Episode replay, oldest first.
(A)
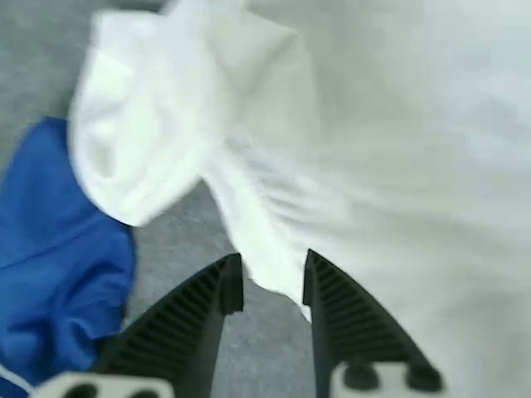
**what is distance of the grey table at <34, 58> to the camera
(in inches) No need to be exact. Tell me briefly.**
The camera is 8 in from the grey table at <34, 58>.

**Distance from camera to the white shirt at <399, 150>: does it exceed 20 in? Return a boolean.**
false

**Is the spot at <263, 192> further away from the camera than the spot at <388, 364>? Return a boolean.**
true

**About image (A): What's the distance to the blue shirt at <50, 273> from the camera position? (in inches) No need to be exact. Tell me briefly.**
Around 8 in.

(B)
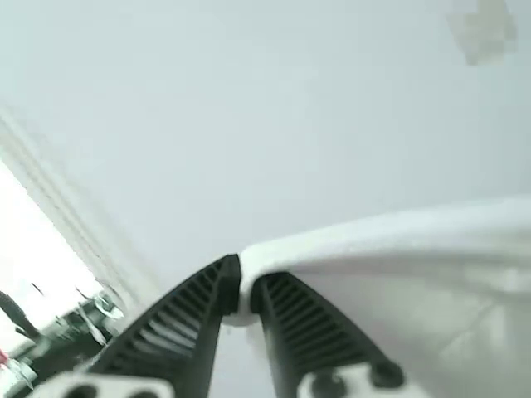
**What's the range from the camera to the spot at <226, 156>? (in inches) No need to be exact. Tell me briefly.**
Depth: 20 in.

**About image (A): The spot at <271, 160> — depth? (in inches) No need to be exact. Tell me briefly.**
Looks like 8 in.

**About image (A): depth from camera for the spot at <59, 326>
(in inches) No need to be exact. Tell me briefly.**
Close to 8 in.

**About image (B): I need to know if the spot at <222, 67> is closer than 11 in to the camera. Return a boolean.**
false

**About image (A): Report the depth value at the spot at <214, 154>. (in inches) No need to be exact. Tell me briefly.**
8 in.

